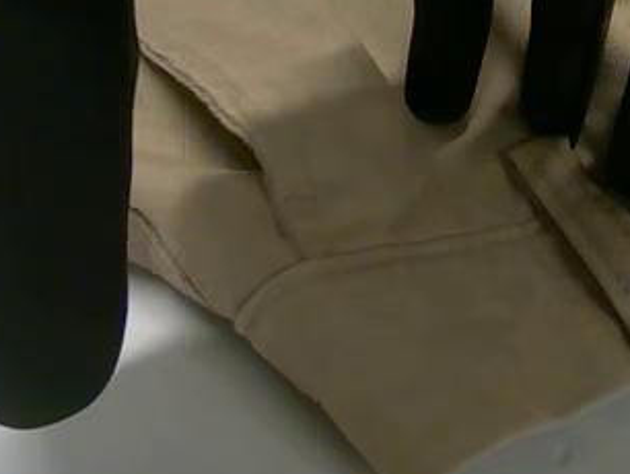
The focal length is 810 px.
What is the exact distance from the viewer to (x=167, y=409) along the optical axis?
134 millimetres

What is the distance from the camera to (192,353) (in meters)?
0.144

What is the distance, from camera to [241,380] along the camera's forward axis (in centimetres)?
14.2

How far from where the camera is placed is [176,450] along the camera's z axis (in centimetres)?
12.8

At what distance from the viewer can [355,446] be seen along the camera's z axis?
13.4 centimetres

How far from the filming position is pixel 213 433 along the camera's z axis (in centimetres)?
13.3

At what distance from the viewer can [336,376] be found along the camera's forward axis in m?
0.136

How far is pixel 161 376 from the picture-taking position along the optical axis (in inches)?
5.46
